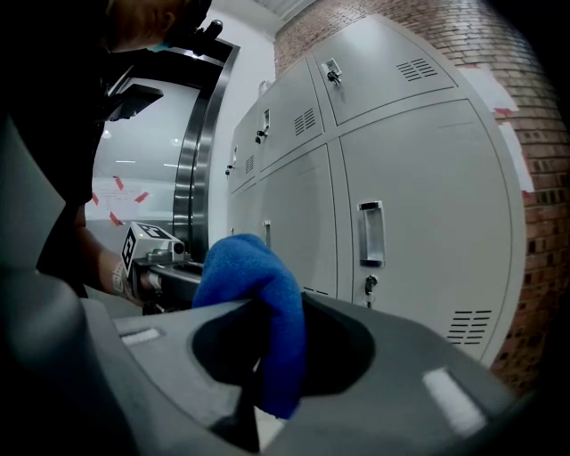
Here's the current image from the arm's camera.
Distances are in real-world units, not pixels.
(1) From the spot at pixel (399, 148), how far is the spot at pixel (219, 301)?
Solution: 297 mm
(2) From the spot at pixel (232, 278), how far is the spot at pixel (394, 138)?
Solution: 290 mm
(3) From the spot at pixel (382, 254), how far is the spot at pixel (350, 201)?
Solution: 105 mm
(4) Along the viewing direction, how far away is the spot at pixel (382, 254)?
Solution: 185 mm
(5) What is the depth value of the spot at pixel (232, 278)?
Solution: 79 mm
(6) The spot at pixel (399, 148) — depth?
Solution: 158 mm
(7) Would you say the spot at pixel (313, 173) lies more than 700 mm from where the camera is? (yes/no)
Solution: no
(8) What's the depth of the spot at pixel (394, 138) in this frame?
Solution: 162 mm
